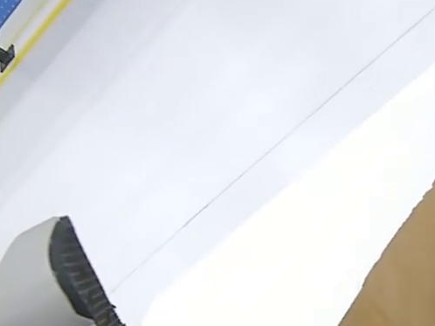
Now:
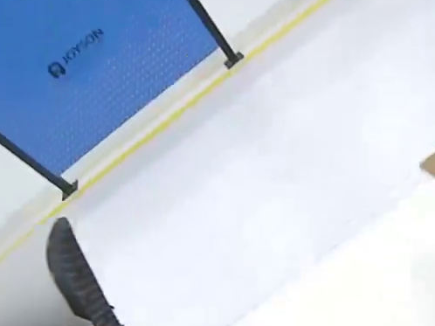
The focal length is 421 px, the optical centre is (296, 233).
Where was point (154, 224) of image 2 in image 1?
[107, 94]
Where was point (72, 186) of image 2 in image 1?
[8, 53]
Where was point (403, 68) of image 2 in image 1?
out of view
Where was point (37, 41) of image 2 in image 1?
out of view
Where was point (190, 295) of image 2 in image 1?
[158, 178]
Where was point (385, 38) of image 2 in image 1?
out of view
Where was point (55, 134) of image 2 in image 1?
out of view
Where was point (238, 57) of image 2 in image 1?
out of view
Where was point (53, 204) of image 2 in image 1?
out of view
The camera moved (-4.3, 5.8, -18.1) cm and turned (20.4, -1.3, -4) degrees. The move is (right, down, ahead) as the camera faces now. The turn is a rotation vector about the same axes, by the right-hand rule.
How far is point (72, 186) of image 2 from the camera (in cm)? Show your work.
Match in image 1: (8, 53)
Lens distortion: too large to triangulate
Estimated depth ≈ 275.2 cm
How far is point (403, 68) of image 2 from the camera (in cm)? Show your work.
Match in image 1: out of view, so can't triangulate
Estimated depth ≈ 183.5 cm
